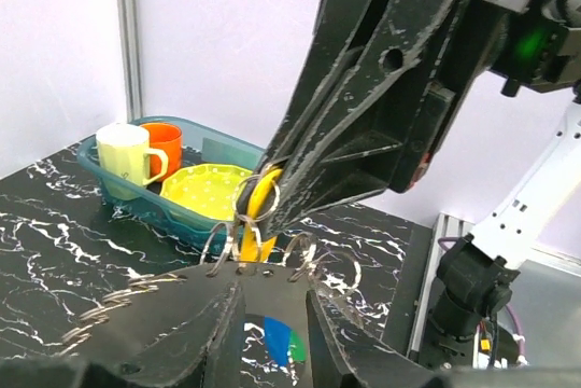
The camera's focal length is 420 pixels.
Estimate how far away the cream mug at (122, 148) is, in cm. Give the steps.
Physical span ≈ 12.0 cm
Edge pixels: (96, 136), (167, 169)
Span in pixels = sqrt((167 - 96)^2 + (169 - 136)^2) = 78 px
Depth = focal length * physical span / span in pixels = 420 * 12.0 / 78 = 64.6 cm
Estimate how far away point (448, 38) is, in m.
0.159
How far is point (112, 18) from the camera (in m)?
0.851
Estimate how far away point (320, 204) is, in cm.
18.2
